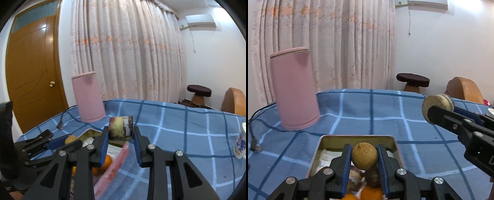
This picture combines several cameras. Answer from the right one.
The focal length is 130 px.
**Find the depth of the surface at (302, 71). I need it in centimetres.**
~28.2cm

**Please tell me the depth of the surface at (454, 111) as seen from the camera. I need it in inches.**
~5.0in

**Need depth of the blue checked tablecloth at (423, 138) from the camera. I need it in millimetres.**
~304mm

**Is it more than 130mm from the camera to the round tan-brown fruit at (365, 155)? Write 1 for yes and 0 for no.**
0

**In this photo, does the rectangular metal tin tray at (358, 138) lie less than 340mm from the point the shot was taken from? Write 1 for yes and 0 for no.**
1

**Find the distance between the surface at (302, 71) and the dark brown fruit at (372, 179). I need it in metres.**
~0.291m

